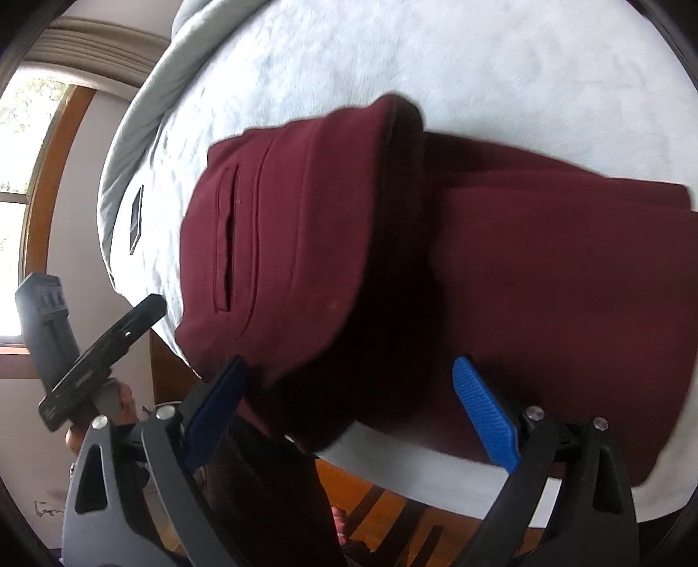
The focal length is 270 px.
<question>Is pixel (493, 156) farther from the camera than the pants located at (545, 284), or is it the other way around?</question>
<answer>pixel (493, 156)</answer>
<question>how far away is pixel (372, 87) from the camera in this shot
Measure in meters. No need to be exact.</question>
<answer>0.19 m</answer>
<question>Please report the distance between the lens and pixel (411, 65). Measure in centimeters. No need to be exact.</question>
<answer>18 cm</answer>
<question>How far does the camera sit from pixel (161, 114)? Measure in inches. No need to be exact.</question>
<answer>18 in</answer>
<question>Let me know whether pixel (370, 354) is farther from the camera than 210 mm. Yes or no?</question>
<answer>no</answer>
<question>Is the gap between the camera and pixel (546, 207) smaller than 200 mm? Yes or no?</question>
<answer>yes</answer>
